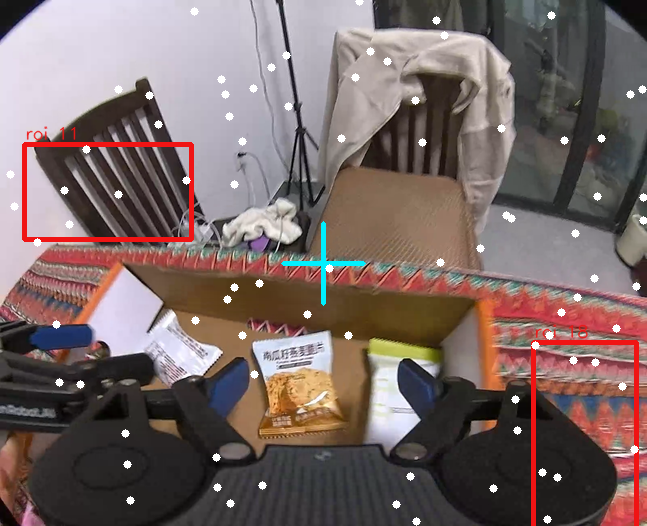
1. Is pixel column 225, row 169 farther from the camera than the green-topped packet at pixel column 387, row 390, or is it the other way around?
pixel column 225, row 169
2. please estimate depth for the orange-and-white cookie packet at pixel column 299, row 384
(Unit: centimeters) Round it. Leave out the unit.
22
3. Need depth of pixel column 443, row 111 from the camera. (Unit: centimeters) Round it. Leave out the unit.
68
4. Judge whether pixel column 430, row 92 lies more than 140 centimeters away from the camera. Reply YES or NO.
NO
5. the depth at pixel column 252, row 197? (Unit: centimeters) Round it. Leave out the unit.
138
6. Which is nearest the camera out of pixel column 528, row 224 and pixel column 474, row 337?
pixel column 474, row 337
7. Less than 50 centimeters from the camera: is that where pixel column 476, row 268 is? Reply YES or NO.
NO
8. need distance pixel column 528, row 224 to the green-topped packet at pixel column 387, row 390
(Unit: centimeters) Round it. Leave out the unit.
169
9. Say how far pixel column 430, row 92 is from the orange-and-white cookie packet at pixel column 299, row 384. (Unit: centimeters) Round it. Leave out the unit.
81
